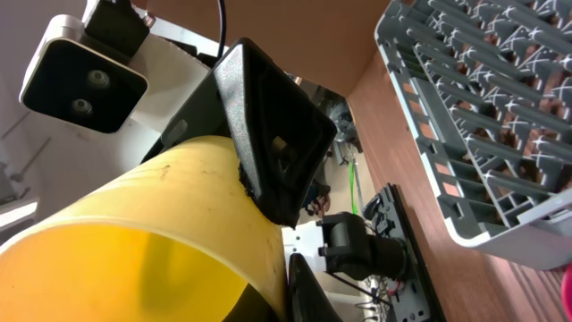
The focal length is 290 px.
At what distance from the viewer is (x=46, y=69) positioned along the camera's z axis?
127mm

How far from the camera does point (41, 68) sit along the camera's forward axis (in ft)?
0.412

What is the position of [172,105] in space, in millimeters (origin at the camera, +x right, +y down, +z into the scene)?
(-86, -42, 225)

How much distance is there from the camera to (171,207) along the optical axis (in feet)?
0.230

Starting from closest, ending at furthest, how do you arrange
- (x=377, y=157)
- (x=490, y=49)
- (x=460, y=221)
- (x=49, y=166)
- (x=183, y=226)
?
(x=183, y=226) → (x=460, y=221) → (x=490, y=49) → (x=377, y=157) → (x=49, y=166)

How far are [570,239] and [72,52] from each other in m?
0.385

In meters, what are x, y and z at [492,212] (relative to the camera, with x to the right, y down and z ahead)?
(0.244, 0.060, 0.334)

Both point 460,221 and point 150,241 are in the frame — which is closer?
point 150,241

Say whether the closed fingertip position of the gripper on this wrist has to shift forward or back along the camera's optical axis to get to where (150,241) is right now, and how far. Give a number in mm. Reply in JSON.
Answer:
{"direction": "forward", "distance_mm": 25}

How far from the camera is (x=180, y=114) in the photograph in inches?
5.80

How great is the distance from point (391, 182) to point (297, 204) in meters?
0.523

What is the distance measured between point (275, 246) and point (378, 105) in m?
0.672

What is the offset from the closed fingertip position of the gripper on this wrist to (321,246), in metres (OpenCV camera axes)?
(0.055, 0.088, 0.321)

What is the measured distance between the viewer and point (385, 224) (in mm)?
533

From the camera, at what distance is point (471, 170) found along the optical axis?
376 mm

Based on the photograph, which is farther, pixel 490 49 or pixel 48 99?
pixel 490 49

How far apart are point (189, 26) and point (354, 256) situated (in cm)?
62.5

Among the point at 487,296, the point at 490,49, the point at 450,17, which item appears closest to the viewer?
the point at 487,296

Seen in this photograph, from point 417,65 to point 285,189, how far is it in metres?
0.517

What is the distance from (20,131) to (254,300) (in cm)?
372.7

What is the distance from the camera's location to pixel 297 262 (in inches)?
3.26

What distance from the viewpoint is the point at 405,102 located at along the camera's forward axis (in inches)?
17.30

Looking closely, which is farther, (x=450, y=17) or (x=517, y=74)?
(x=450, y=17)

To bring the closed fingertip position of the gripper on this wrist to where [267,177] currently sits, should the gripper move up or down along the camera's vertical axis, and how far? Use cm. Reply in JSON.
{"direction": "up", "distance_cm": 2.9}

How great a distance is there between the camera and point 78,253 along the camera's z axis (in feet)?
0.303

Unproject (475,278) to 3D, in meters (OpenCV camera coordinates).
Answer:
(0.249, 0.152, 0.370)

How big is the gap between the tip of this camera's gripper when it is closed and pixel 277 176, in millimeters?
30
